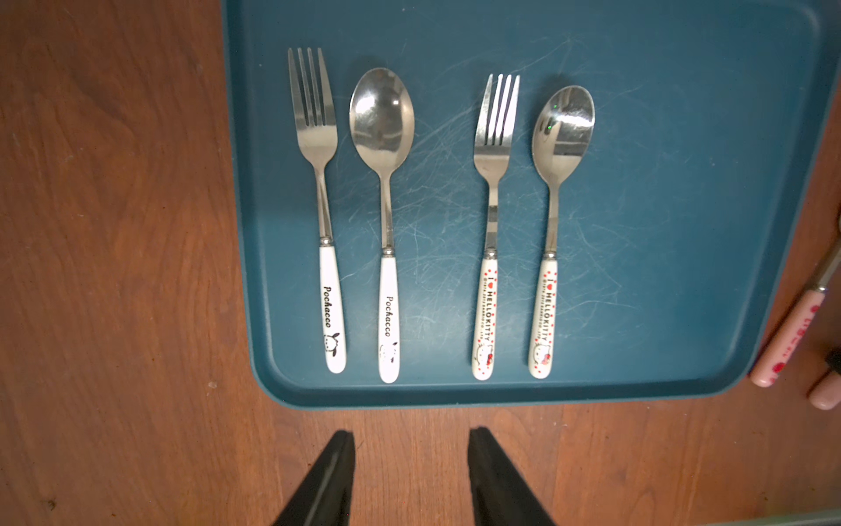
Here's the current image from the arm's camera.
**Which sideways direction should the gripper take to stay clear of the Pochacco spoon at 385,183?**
right

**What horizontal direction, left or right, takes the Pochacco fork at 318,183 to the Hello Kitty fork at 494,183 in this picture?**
right

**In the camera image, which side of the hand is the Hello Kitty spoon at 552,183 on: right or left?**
right

